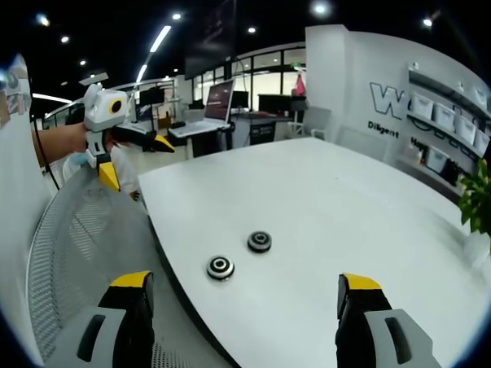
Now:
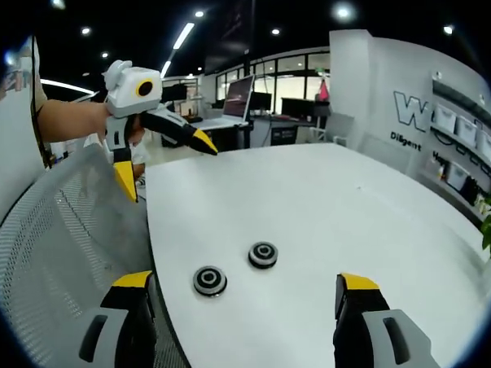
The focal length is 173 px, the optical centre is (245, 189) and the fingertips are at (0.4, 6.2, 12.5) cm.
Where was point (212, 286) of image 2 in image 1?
[223, 270]
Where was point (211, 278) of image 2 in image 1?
[221, 264]
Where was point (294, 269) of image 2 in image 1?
[287, 251]
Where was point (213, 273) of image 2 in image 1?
[223, 261]
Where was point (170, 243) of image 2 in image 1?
[178, 237]
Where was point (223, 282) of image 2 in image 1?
[231, 267]
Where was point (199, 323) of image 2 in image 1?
[217, 303]
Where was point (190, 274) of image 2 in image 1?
[203, 262]
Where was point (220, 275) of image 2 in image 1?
[228, 262]
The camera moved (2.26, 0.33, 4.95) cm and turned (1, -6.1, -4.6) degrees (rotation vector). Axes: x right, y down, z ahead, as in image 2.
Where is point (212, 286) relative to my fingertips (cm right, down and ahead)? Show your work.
In image 1: (223, 270)
Lens distortion: large, but it mostly cancels out here
With the camera's turn undone = (223, 270) rotated by (-1, 6.1, 4.6) degrees = (235, 272)
Parallax in x = 235 - 212 = 23 px
Pixels from centre = 235 - 245 = -10 px
Depth = (focal length * move right - pixels from centre * move ahead) / parallax = (173 * 2.26 - (-10) * 4.95) / 23 = (390.98 - (-49.5)) / 23 = 440.48 / 23 = 19.2 cm
Right of the camera: about -4.1 cm
Down from the camera: about 12.2 cm
Offset = (right, down, depth) - fingertips = (-4.1, 12.2, 19.2) - (0.4, 6.2, 12.5) = (-4.5, 6.0, 6.7) cm
Between the fingers? no
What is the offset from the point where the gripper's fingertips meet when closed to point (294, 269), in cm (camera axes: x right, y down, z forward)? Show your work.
In image 1: (287, 251)
Lens distortion: too large to triangulate
Depth by eye: about 23.1 cm
Right of the camera: about 7.3 cm
Down from the camera: about 11.8 cm
Offset = (right, down, depth) - fingertips = (7.3, 11.8, 23.1) - (0.4, 6.2, 12.5) = (6.9, 5.6, 10.6) cm
Between the fingers? no
